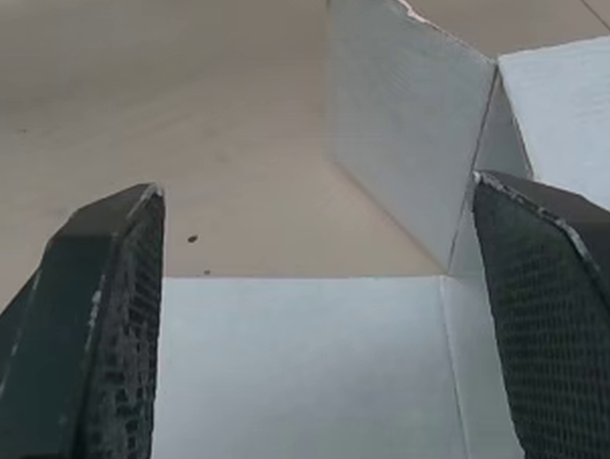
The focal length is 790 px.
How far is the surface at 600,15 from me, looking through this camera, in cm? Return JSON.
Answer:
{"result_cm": 31.0}
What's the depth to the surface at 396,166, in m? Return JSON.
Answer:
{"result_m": 0.232}
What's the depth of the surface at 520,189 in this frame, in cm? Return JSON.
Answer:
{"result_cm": 9.7}
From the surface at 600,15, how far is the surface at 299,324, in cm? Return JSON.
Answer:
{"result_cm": 18.2}
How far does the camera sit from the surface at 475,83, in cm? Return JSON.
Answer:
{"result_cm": 18.5}
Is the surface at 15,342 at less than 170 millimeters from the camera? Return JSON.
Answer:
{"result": true}
